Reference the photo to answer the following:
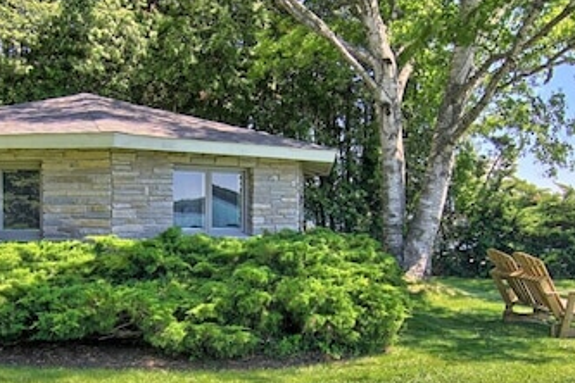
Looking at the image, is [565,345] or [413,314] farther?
[413,314]

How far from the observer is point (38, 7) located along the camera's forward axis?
54.2 ft

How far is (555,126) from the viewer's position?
1978cm

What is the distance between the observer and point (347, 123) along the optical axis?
62.7ft

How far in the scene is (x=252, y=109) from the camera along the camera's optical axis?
18.8m

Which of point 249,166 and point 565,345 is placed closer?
point 565,345

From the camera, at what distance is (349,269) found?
770 centimetres

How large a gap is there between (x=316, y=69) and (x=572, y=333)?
11.5m

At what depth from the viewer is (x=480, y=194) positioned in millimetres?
19520

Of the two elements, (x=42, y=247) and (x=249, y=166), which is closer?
(x=42, y=247)

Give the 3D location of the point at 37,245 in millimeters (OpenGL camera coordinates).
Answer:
(-2871, -621, -7698)

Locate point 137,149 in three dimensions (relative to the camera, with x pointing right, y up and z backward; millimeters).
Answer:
(-2106, 585, -9605)

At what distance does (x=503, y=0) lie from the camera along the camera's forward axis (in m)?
11.8

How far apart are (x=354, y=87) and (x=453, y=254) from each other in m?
5.33

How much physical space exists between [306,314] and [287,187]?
555cm

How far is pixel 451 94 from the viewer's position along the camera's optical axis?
1402 cm

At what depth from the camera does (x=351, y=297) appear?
7.25 metres

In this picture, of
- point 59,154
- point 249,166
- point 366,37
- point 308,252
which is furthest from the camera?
point 366,37

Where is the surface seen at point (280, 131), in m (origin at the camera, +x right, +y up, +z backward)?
(-0.21, 1.58, -18.86)

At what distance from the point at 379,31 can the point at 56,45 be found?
816 cm

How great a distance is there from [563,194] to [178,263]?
53.0 feet

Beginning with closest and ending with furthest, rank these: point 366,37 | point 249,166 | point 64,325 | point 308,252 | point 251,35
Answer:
point 64,325
point 308,252
point 249,166
point 366,37
point 251,35

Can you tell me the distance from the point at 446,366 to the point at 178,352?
2.64 meters
